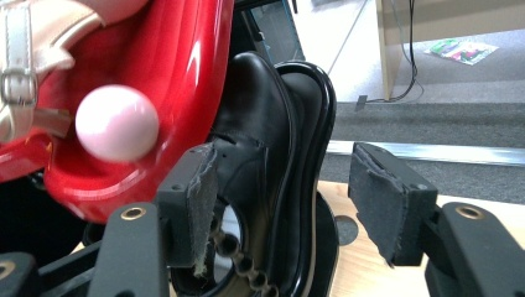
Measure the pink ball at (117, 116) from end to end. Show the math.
True size ≈ 3.3 cm
Opposite edges: (117, 84), (117, 162)
Apparent size = 162 - 84 = 78 px
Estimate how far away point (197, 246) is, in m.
0.07
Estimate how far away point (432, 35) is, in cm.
123.5
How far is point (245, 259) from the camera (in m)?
0.20
